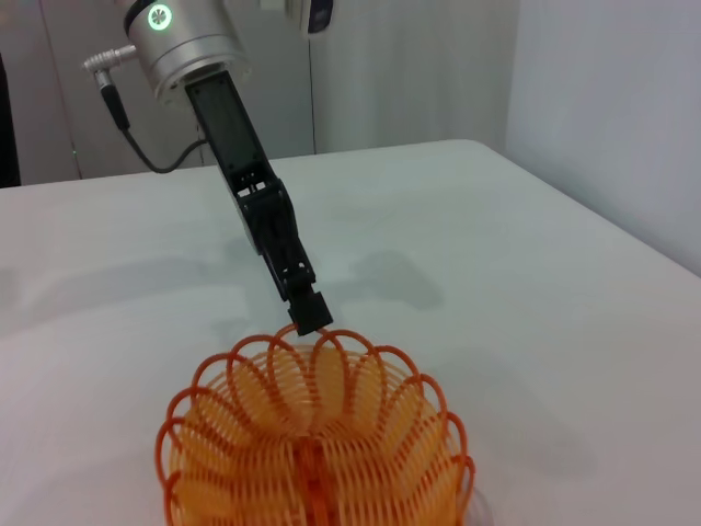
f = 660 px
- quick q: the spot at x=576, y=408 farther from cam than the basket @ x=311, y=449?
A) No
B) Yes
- B
